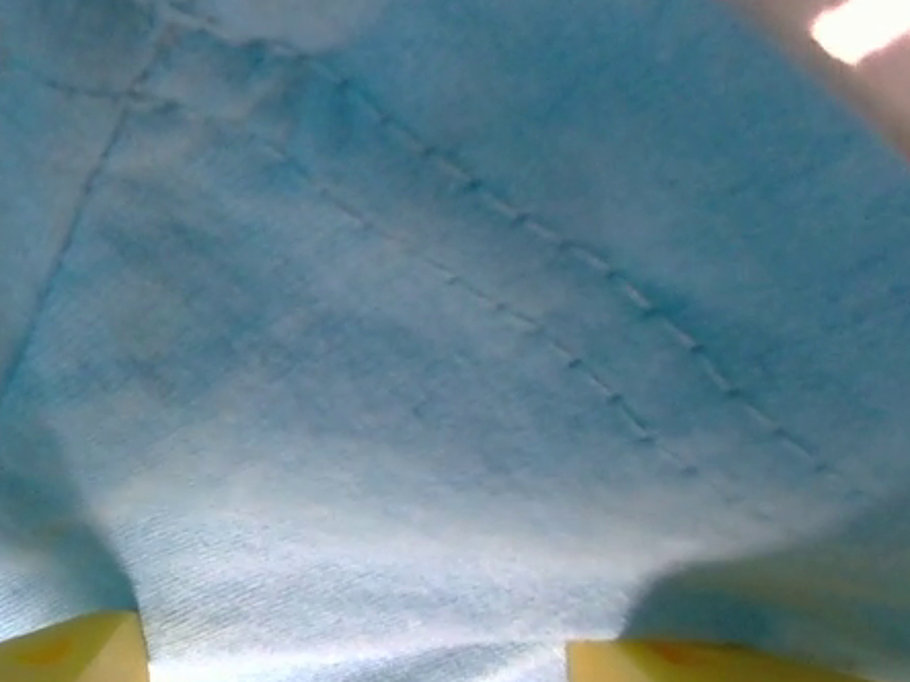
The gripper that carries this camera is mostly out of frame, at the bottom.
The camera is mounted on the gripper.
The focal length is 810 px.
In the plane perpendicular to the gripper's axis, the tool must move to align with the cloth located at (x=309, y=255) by 0.5cm left and 5.0cm up.
